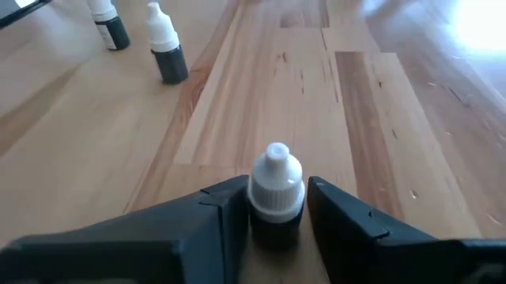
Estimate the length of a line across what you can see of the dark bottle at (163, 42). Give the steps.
Real size ≈ 1.6 cm
Opposite edges: (151, 47), (178, 38)
Size in pixels = √((178 − 151)² + (47 − 38)²) = 28 px
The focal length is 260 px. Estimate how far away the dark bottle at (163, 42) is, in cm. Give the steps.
Depth = focal length × real size / size in pixels = 260 × 1.6 / 28 = 14.9 cm
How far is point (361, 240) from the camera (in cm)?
6.2
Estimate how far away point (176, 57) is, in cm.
15.4
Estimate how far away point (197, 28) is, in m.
0.205
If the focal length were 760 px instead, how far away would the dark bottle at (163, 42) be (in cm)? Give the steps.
Depth = focal length × real size / size in pixels = 760 × 1.6 / 28 = 43.4 cm
